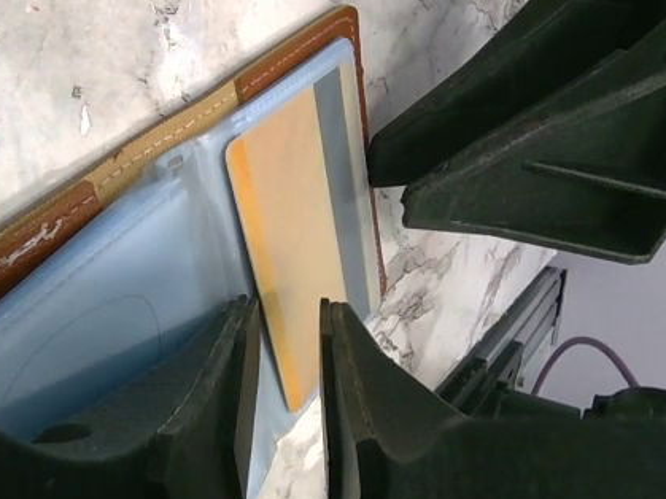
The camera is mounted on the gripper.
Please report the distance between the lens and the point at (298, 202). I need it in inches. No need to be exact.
6
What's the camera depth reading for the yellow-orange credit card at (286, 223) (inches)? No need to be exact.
6
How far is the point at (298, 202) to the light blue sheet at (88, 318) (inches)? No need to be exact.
3
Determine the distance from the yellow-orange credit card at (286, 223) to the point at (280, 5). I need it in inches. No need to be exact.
2
